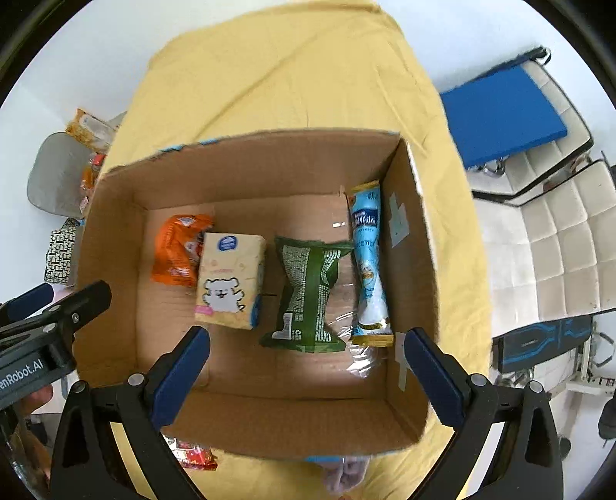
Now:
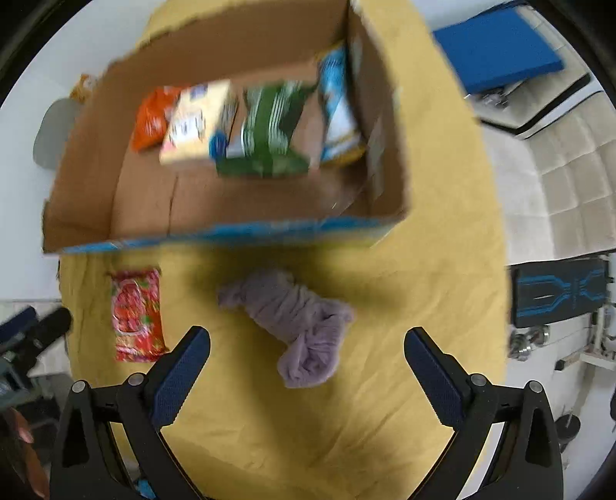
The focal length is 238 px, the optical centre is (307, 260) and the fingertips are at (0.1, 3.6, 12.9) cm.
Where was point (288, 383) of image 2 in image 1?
[332, 492]
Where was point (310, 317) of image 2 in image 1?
[345, 461]
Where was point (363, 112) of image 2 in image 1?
[395, 300]
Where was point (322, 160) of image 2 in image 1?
[353, 335]
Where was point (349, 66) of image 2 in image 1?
[383, 225]
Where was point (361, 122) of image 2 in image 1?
[392, 311]
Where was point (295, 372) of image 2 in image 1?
[337, 487]
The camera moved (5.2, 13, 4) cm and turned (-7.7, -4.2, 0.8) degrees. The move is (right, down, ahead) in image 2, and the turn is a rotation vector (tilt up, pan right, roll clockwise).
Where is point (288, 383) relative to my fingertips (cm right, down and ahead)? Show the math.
Match in image 1: (332, 492)
Lens distortion: too large to triangulate
Depth by eye ≈ 14.0 cm
Right of the camera ≈ -1.2 cm
Down from the camera ≈ 8.0 cm
Offset = (right, down, depth) - fingertips = (-1.2, 8.0, 14.0) - (0.1, 3.6, 12.9) = (-1.3, 4.4, 1.1) cm
Would the fingertips close on that exact spot? no
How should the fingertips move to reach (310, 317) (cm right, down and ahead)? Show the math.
Match in image 1: (345, 461)
Lens distortion: too large to triangulate
Depth by eye ≈ 15.6 cm
Right of the camera = (x - centre x) * depth / focal length = (310 - 307) * 15.6 / 238 = 0.2 cm
Down from the camera = (y - centre y) * depth / focal length = (317 - 260) * 15.6 / 238 = 3.7 cm
Offset = (right, down, depth) - fingertips = (0.2, 3.7, 15.6) - (0.1, 3.6, 12.9) = (0.1, 0.1, 2.7) cm
Would the fingertips close on that exact spot? no
